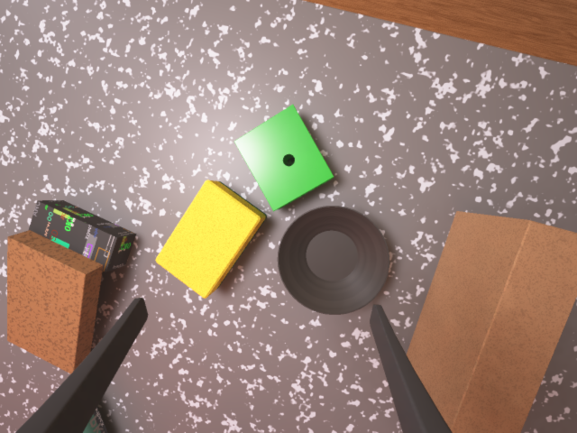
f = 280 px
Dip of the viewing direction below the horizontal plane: 81°
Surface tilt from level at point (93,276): 90°
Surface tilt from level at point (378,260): 42°
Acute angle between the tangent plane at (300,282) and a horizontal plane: 41°
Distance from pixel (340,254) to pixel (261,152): 14 cm
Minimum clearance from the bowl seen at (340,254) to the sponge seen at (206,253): 3 cm
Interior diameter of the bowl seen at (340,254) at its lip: 11 cm
